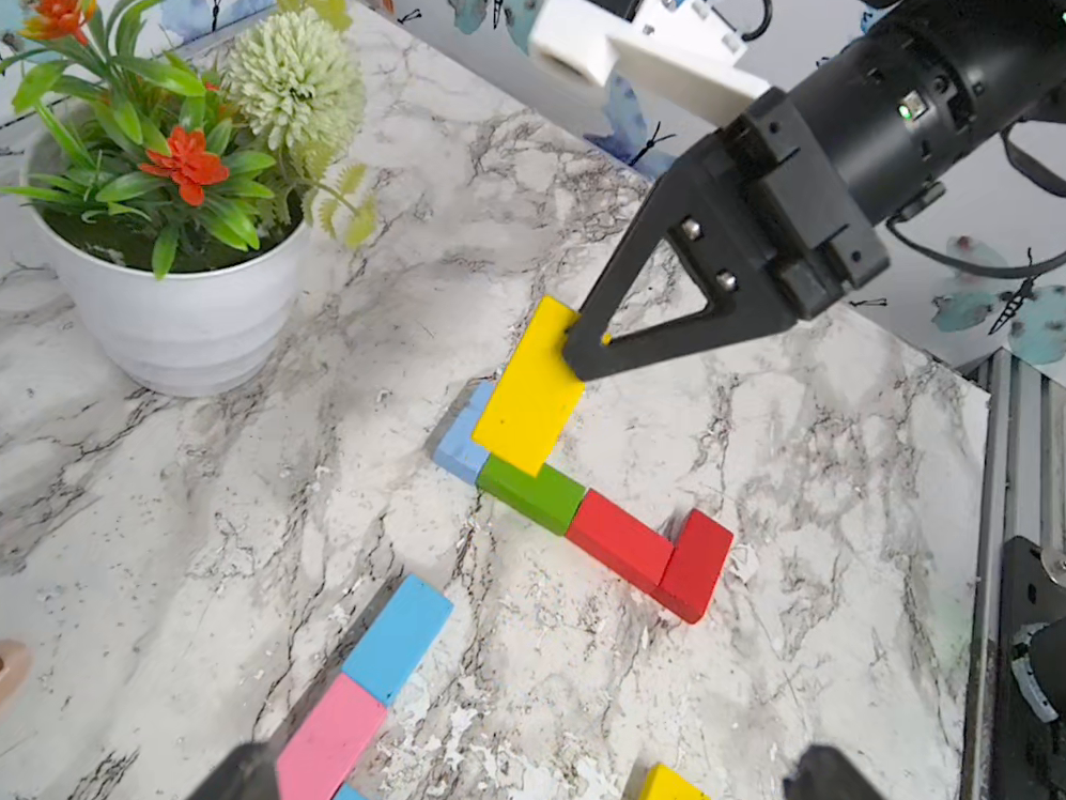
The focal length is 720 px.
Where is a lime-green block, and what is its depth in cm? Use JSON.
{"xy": [543, 496], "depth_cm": 42.5}
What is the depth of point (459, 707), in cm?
36.1
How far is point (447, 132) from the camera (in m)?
0.62
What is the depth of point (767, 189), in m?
0.21
